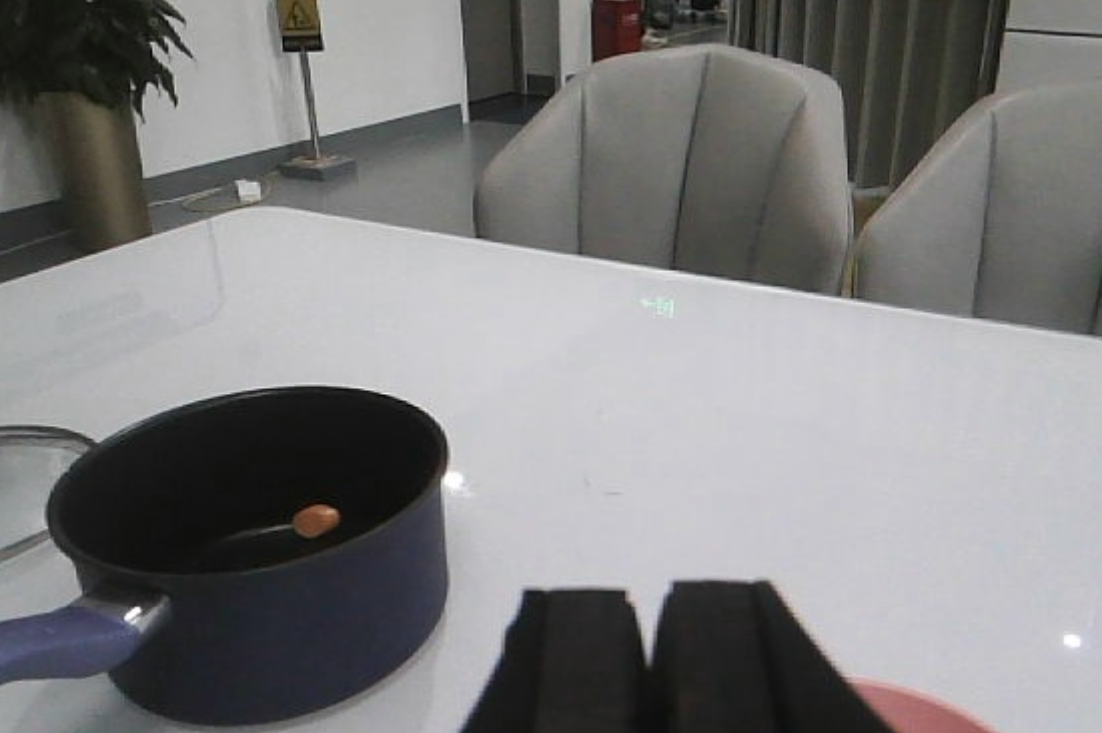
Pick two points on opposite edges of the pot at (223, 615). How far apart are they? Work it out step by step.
Physical size ≈ 15.2 cm
Edges: (69, 555), (443, 555)
Size in the image = 443 − 69 = 374 px
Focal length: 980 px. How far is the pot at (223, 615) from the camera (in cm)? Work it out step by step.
Depth = focal length × physical size / size in the image = 980 × 15.2 / 374 = 39.8 cm
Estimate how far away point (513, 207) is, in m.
1.257
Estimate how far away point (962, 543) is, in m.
0.551
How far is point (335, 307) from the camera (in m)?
0.880
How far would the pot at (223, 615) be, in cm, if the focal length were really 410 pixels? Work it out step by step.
Depth = focal length × physical size / size in the image = 410 × 15.2 / 374 = 16.7 cm
